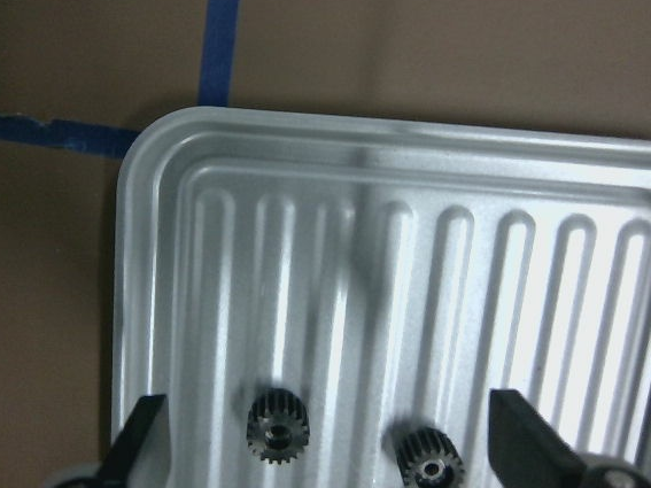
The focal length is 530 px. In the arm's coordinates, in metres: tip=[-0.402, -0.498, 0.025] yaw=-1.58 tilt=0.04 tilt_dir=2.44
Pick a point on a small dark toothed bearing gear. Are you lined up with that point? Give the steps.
Small dark toothed bearing gear: at (277, 416)
Going straight down, the gripper lands at: (322, 368)
Gap right in the image ≈ -0.016 m
Gap up in the image ≈ -0.012 m
Image right, in the arm's axes = (cos(yaw), sin(yaw)) = (cos(-1.58), sin(-1.58)) = (-0.009, -1.000)
Image up, in the arm's axes = (-sin(yaw), cos(yaw)) = (1.000, -0.009)
Move = gap right × image right + gap up × image up = -0.016 × (-0.009, -1.000) + (-0.012) × (1.000, -0.009) = (-0.012, 0.016) m
Goal = tip + move = (-0.402, -0.498) + (-0.012, 0.016) = (-0.414, -0.482) m
Distance to move = √((-0.012)² + 0.016²) = 0.02000 m
Lined up (within 0.02 m)? 0.02000 ≥ 0.02, so no
